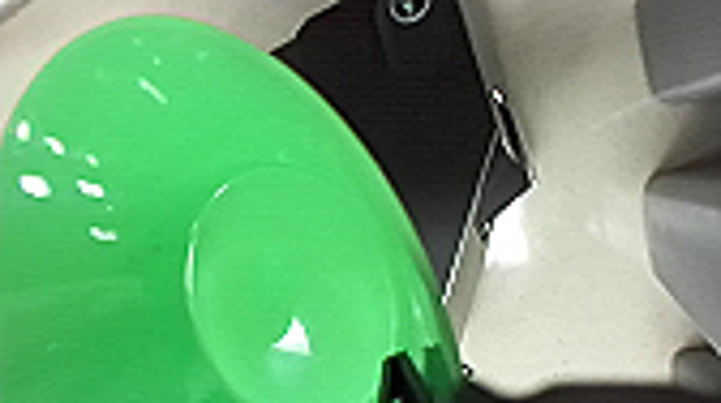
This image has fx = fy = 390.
**Question:** What distance separates point x=62, y=87 from the camera?
**Answer:** Approx. 6.6 inches.

**Question:** From where the camera stands, is point x=315, y=109 or point x=594, y=83 closer?
**Answer:** Point x=315, y=109.

**Question:** Distance, point x=152, y=306 to point x=594, y=83?
**Answer:** Approx. 28.9 inches.

**Question:** How far is point x=152, y=306 from where the picture was taken?
**Answer:** Approx. 7.3 inches.

**Question:** how far away is point x=113, y=259 from the camera in this shot
**Answer:** Approx. 7.3 inches.

